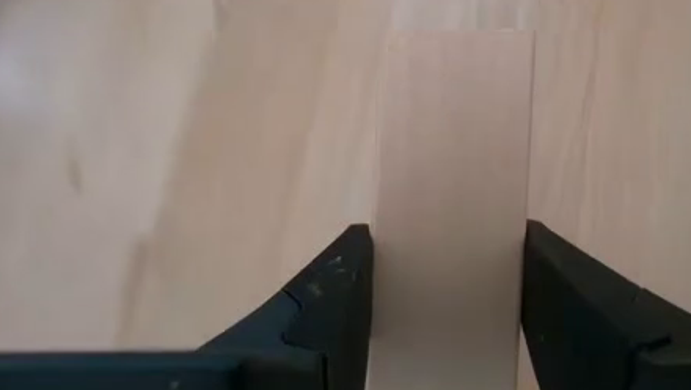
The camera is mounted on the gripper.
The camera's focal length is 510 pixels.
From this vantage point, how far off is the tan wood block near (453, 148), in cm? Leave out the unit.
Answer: 9.7
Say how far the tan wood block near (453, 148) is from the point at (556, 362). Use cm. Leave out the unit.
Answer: 4.2
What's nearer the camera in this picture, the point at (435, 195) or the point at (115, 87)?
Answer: point at (435, 195)
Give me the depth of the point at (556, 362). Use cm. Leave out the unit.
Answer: 8.0
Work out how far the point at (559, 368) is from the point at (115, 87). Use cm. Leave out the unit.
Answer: 18.1
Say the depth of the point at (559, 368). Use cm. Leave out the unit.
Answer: 7.9
